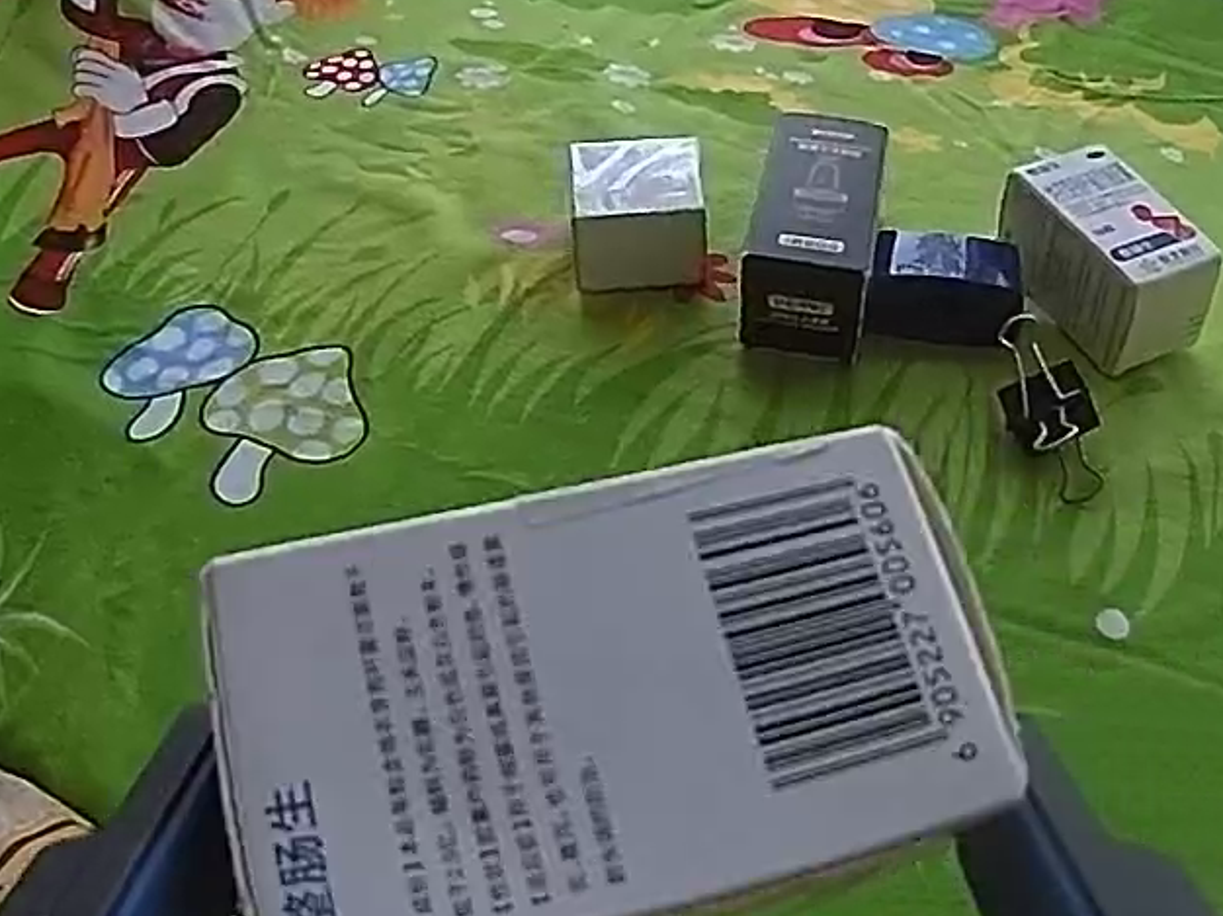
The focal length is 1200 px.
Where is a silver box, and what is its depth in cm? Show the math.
Position in the image: (637, 211)
Opposite edges: (635, 140), (641, 292)
Apparent span = sqrt((641 - 635)^2 + (292 - 140)^2) = 152 px
Real span ≈ 5.1 cm
Depth = focal length * real span / apparent span = 1200 * 5.1 / 152 = 40.3 cm
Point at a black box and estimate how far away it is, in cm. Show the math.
Position in the image: (813, 237)
Opposite edges: (751, 229), (876, 247)
Apparent span = sqrt((876 - 751)^2 + (247 - 229)^2) = 126 px
Real span ≈ 3.9 cm
Depth = focal length * real span / apparent span = 1200 * 3.9 / 126 = 37.1 cm
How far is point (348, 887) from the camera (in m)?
0.087
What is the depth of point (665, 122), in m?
0.471
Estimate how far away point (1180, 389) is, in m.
0.362
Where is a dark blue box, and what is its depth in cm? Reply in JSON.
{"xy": [940, 286], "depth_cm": 36.5}
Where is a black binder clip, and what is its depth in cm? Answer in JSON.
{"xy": [1054, 413], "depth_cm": 33.4}
